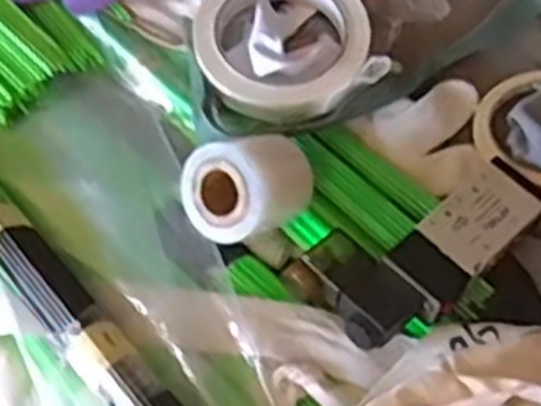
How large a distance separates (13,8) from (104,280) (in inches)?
7.44

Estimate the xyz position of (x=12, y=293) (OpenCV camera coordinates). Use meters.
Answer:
(-0.140, 0.050, 0.500)

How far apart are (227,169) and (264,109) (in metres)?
0.07

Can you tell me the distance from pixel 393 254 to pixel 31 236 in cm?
19.6

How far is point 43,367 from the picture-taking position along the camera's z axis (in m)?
0.49

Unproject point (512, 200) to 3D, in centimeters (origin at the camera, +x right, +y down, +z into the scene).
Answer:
(13.1, -0.1, 48.9)

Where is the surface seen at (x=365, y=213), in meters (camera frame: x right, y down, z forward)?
(0.054, 0.006, 0.516)

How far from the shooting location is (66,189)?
521 mm

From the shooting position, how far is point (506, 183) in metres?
0.49

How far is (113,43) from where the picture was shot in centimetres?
57.2

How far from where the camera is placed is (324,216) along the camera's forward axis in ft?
1.67

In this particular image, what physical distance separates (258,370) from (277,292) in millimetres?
48

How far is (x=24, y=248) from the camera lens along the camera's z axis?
0.49 meters

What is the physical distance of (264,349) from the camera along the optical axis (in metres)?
0.47

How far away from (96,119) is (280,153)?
12.2 cm

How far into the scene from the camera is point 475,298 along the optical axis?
486 mm

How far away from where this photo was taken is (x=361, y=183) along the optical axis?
52.6 cm

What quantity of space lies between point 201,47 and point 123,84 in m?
0.05
